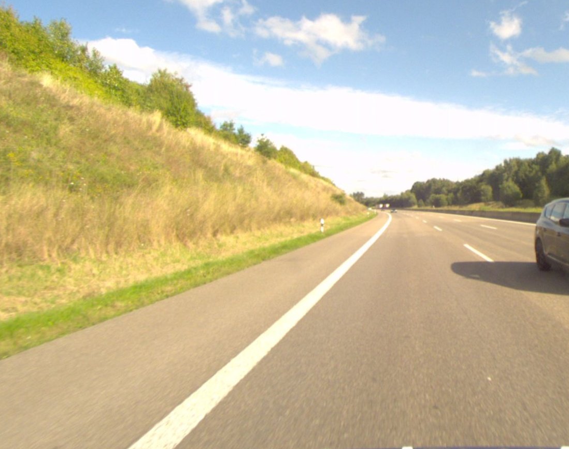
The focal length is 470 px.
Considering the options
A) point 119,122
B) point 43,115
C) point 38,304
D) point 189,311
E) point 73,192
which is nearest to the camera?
point 189,311

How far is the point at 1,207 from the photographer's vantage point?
13728 millimetres

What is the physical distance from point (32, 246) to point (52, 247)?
425 millimetres

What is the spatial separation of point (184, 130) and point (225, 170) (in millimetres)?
8184

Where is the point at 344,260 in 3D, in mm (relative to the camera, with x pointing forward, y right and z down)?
(15194, 2089, 1144)

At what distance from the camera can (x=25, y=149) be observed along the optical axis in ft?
61.6

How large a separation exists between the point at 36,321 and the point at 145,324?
2.47 m

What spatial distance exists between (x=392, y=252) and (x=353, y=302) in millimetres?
8513

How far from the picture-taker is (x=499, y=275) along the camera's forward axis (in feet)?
33.7

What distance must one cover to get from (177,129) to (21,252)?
2885cm

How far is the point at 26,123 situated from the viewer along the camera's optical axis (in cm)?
2134

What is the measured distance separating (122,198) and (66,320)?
40.5 feet

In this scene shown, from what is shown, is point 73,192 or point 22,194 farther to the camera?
point 73,192

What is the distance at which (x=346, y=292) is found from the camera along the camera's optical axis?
31.1ft

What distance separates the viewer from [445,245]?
61.1ft

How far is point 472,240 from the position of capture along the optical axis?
66.8 feet

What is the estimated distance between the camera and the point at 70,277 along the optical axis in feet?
41.6

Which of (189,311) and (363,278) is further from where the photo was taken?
(363,278)

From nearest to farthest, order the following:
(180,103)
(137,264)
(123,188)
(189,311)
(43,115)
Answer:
1. (189,311)
2. (137,264)
3. (123,188)
4. (43,115)
5. (180,103)

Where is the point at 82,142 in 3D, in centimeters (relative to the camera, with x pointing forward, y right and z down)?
(2297, -799, -351)

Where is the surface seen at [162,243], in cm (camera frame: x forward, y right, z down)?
(1752, -370, 60)

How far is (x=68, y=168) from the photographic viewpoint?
2034 centimetres

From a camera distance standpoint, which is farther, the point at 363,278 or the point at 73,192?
the point at 73,192
